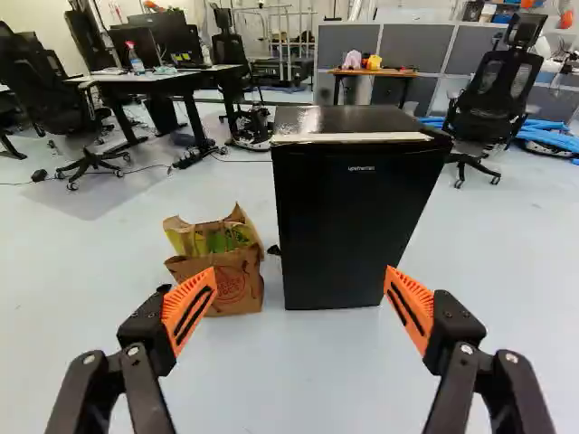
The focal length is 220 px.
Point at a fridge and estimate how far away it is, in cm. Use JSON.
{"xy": [352, 217], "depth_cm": 67.4}
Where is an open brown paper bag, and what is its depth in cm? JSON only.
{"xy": [226, 276], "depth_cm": 93.1}
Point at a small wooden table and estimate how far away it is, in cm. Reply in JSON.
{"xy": [373, 73], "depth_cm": 251.3}
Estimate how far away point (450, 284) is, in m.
1.143
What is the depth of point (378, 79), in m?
2.942
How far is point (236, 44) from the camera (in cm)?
243.5
